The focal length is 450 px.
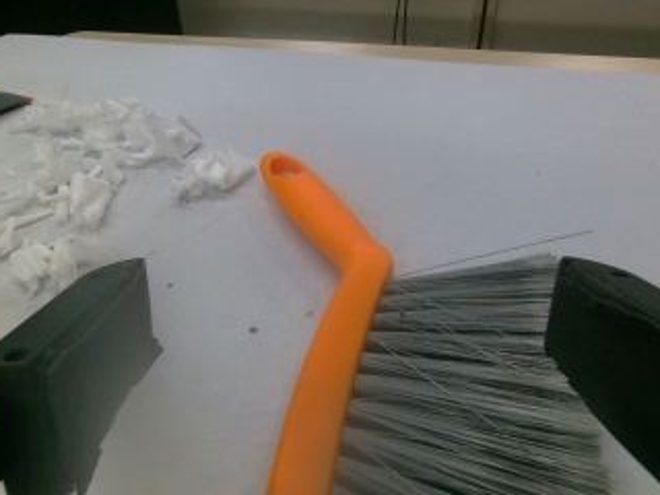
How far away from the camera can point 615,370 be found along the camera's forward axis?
0.07 m

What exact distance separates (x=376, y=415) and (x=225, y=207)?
14.8cm

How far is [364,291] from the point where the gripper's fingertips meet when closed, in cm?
5.1

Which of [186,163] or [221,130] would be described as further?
[221,130]

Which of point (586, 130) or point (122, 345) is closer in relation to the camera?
point (122, 345)

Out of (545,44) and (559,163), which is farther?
(545,44)

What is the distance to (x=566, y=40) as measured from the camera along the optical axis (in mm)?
1237

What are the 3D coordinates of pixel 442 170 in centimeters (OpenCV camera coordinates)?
(6.0, -4.2, 24.4)

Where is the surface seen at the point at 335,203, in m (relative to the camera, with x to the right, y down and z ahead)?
(0.002, -0.020, 0.200)

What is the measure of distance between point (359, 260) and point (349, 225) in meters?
0.02

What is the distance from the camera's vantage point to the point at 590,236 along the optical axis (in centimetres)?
19.7

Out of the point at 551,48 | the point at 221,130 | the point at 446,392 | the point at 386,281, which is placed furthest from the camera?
the point at 551,48

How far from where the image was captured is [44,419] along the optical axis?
0.192 feet

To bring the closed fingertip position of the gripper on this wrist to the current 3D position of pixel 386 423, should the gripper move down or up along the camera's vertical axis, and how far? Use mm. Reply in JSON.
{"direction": "down", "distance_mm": 34}

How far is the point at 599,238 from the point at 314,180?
126 mm

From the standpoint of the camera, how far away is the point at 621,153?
0.811 feet

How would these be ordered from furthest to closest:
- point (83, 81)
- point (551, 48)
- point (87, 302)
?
1. point (551, 48)
2. point (83, 81)
3. point (87, 302)

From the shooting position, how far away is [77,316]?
6.9cm

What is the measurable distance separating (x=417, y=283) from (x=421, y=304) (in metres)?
0.01

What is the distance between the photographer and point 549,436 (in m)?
0.10

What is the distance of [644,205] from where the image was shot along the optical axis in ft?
0.69

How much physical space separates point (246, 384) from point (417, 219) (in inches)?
4.37

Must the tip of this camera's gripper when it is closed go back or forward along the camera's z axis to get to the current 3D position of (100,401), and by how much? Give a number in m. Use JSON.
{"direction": "back", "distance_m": 0.042}

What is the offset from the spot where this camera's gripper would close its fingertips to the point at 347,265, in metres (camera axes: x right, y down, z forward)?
(0.003, -0.002, 0.063)

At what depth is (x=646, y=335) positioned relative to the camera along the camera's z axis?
0.217 feet

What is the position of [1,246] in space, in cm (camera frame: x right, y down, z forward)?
(-16.3, -0.1, 21.2)

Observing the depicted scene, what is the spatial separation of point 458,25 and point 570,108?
117.9 centimetres
